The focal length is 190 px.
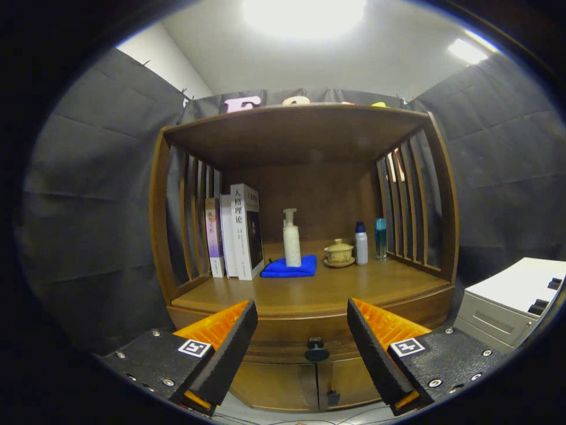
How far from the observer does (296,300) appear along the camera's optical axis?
1.053ft

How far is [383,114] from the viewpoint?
30.2cm

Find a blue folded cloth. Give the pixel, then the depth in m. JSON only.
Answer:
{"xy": [283, 271], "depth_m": 0.475}

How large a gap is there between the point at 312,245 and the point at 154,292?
84.1cm

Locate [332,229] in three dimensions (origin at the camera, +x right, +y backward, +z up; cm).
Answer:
(16.7, -63.2, -6.7)

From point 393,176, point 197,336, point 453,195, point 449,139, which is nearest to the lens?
point 197,336

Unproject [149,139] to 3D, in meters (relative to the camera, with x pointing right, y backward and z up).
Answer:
(-0.790, -0.846, 0.491)

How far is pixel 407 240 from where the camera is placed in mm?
443

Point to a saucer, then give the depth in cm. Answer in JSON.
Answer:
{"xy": [339, 265], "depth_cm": 49.8}

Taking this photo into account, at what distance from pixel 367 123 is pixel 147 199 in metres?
1.031

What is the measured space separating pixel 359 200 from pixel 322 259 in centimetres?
26.3

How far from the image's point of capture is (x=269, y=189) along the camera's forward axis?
654mm

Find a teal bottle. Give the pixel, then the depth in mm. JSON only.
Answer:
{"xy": [380, 239], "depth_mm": 524}

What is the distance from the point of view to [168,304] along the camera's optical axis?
0.291 m

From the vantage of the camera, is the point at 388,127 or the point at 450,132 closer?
the point at 388,127

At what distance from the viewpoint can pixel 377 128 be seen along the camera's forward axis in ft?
1.207

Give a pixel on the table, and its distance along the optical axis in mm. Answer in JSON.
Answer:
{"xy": [308, 294], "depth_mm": 341}

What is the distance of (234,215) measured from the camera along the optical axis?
47.2 centimetres

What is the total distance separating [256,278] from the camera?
46.8 cm

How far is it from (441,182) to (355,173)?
0.376 m

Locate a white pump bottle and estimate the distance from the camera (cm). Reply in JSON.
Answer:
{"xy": [292, 239], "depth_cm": 52.8}

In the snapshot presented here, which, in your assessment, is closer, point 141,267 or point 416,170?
point 416,170

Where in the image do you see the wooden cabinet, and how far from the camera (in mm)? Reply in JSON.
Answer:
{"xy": [452, 236], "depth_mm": 249}
